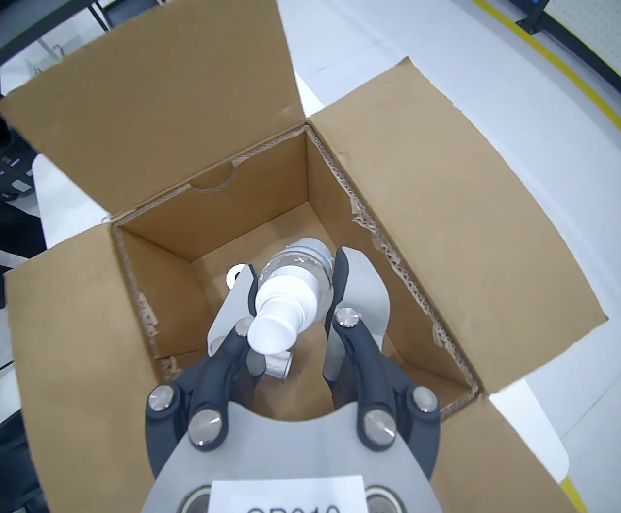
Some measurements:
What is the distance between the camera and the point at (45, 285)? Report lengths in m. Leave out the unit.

0.208

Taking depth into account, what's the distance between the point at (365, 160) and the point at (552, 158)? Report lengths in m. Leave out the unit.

1.537

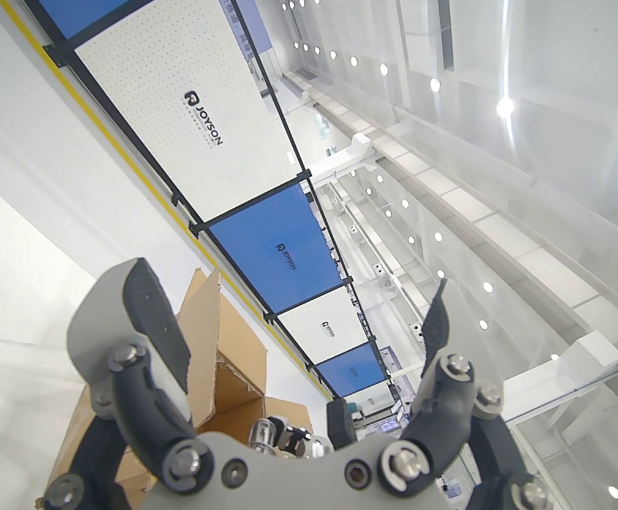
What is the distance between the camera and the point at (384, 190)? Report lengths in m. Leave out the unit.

8.363

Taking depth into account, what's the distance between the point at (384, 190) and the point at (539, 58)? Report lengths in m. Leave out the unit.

4.227

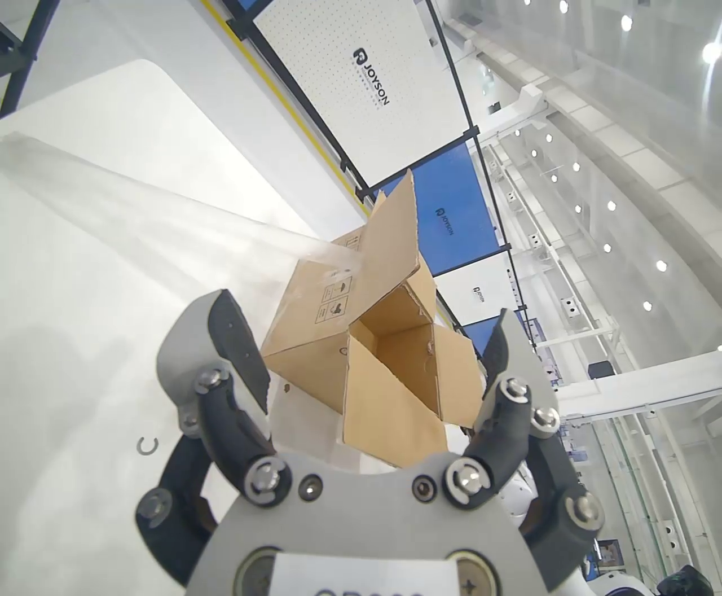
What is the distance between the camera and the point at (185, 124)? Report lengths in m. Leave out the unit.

0.397

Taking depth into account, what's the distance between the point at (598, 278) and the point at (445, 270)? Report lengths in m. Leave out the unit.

4.870

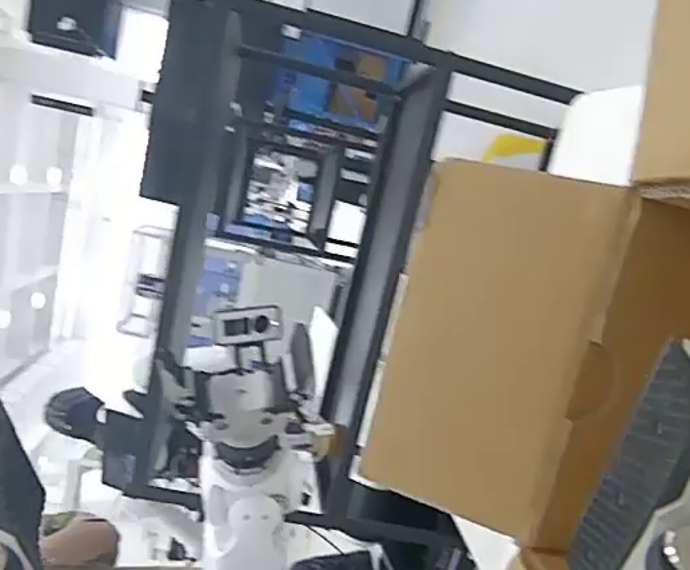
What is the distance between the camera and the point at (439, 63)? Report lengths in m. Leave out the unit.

0.936

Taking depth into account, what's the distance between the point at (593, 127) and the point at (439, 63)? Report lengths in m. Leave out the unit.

0.270

